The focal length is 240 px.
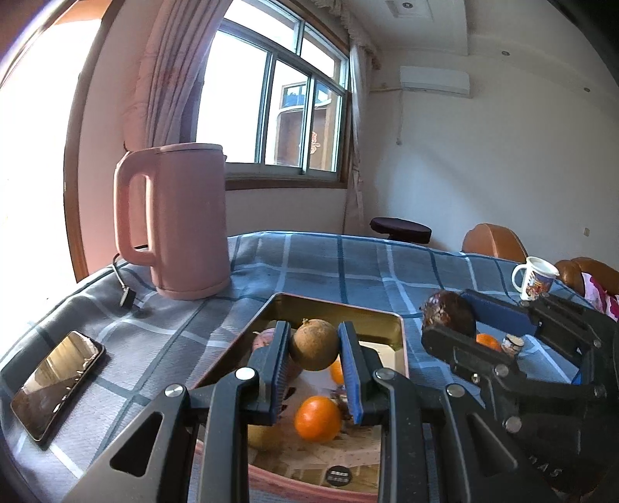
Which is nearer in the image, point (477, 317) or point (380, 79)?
point (477, 317)

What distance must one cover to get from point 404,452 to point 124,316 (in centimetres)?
34.4

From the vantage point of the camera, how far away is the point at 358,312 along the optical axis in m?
0.26

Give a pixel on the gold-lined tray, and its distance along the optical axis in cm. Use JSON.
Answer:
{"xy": [341, 307], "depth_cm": 26.2}

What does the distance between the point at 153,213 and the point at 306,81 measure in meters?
1.98

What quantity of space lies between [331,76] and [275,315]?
2621 mm

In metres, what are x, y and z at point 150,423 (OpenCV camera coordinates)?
(-0.050, 0.048, 0.048)

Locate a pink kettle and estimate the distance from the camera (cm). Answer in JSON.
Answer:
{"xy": [178, 221], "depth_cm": 28.6}

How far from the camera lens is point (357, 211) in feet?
8.13

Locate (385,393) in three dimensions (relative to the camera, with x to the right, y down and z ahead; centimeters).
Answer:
(2.5, 4.3, 7.0)

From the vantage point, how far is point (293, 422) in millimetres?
161

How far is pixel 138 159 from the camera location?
0.23 meters

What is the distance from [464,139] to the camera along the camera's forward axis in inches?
72.58

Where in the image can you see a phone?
[58,383]

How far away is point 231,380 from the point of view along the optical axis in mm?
72

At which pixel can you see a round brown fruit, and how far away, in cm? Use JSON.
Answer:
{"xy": [314, 345], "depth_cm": 10.2}

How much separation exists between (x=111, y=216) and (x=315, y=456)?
1040mm

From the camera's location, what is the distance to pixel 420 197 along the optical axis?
2.32m

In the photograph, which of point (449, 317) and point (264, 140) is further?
point (264, 140)

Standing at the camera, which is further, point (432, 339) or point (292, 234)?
point (292, 234)

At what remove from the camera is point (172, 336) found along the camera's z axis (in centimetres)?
23.0
